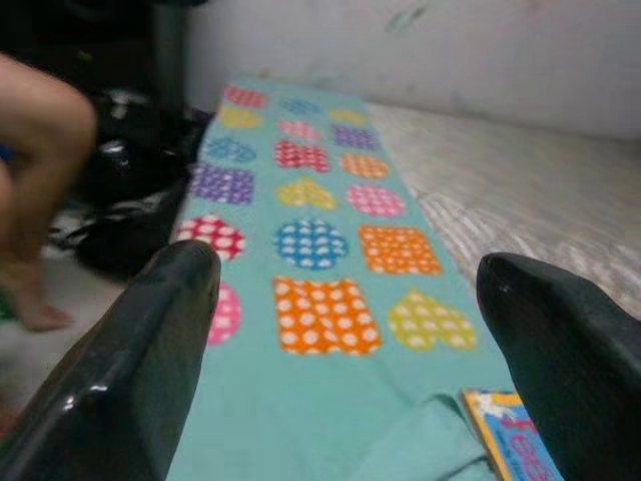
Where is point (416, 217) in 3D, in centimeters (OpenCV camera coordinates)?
(18.3, -4.7, 81.0)

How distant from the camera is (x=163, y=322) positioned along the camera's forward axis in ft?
0.217

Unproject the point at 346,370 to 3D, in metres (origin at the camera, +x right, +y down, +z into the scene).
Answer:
(0.026, 0.149, 0.477)

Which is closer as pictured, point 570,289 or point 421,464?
point 570,289

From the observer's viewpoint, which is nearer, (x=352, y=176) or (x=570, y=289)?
(x=570, y=289)

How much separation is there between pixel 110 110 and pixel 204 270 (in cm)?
112.2

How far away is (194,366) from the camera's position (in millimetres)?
86

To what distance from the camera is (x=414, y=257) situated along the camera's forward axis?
700mm

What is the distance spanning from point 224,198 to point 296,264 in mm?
204

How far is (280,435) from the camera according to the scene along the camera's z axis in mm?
398

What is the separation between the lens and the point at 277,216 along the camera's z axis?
0.717m

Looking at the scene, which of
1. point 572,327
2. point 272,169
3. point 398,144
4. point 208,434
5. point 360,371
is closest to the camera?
point 572,327

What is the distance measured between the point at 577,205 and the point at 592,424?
3.684 ft

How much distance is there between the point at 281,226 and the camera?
2.275 ft

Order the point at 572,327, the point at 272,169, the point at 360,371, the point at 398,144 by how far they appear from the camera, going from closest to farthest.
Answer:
the point at 572,327, the point at 360,371, the point at 272,169, the point at 398,144

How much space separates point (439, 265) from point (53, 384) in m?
0.679

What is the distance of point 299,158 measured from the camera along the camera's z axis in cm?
92.2

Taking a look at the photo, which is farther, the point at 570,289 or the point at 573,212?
the point at 573,212

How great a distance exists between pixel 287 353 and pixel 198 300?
41.2 centimetres

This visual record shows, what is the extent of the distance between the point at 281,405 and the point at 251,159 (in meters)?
0.572

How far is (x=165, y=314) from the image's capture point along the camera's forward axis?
0.221ft

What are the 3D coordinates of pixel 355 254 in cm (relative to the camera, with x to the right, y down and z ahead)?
(5.2, 2.0, 67.2)

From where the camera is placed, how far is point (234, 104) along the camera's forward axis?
1098 millimetres
